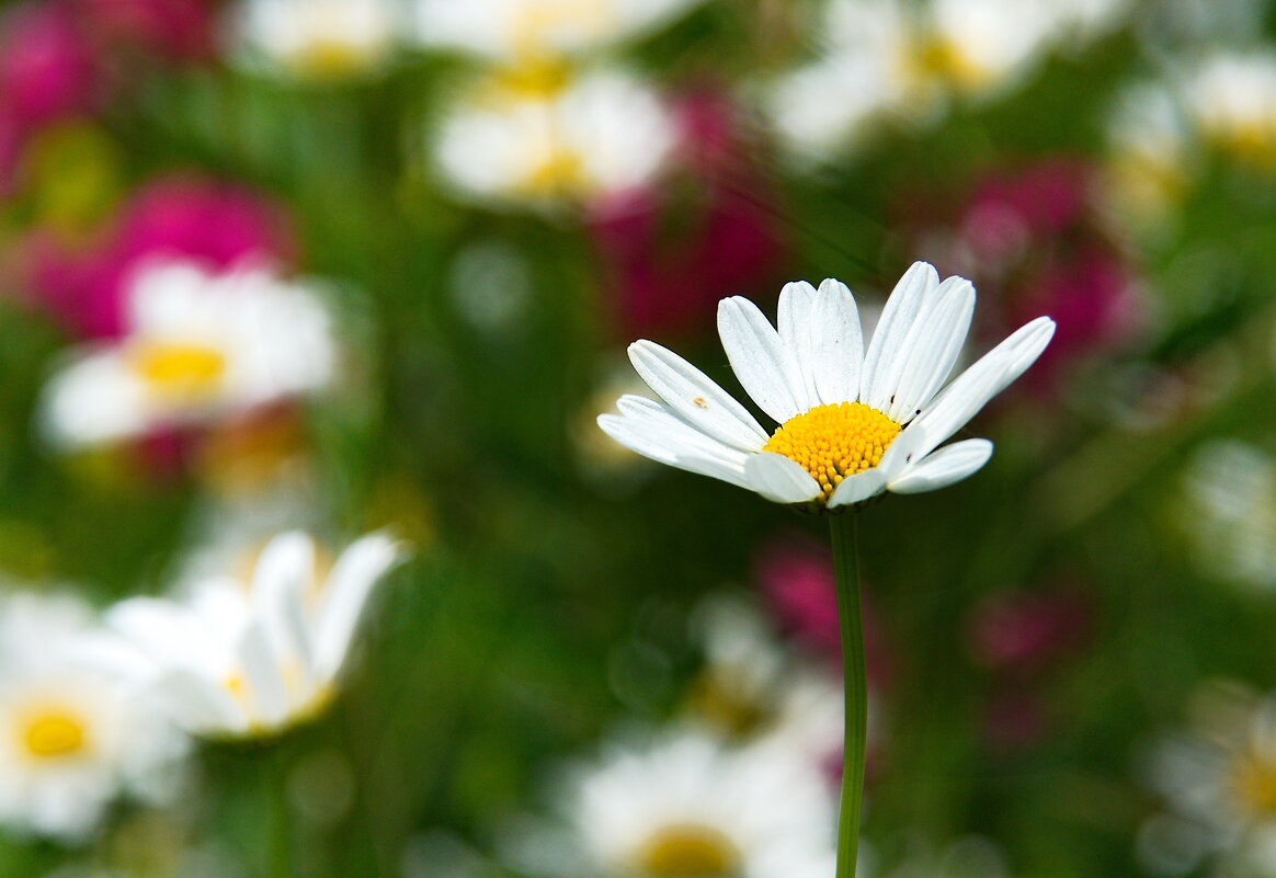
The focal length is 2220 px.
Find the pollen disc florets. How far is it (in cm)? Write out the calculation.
Pixel: (834, 441)
Opposite edges: (762, 449), (902, 428)
Apparent size = √((902 − 762)² + (449 − 428)²) = 142 px
True size ≈ 1.4 cm
Distance = focal length × true size / apparent size = 2220 × 1.4 / 142 = 21.9 cm
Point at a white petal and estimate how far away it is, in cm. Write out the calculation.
Pixel: (286, 599)
Opposite edges: (281, 534), (302, 685)
Apparent size = √((302 − 281)² + (685 − 534)²) = 152 px
True size ≈ 1.9 cm
Distance = focal length × true size / apparent size = 2220 × 1.9 / 152 = 27.8 cm
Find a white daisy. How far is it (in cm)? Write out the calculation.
Pixel: (829, 396)
Opposite edges: (602, 426), (1043, 350)
Apparent size = √((1043 − 602)² + (426 − 350)²) = 448 px
True size ≈ 4.4 cm
Distance = focal length × true size / apparent size = 2220 × 4.4 / 448 = 21.8 cm
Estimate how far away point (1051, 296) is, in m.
0.382
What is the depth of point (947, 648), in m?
0.397
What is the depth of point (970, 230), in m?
0.392
